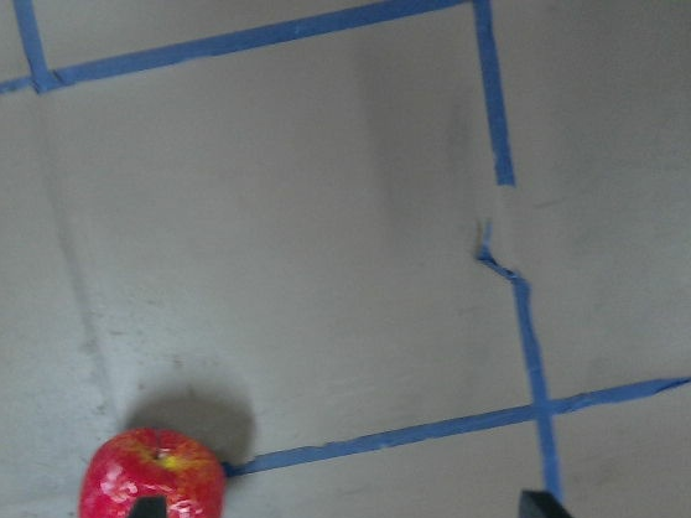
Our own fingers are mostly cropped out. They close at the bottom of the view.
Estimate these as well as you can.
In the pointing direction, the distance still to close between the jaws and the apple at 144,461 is 14.5 centimetres.
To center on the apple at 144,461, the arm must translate left.
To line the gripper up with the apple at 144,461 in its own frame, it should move 9.5 centimetres left and 4.3 centimetres down.
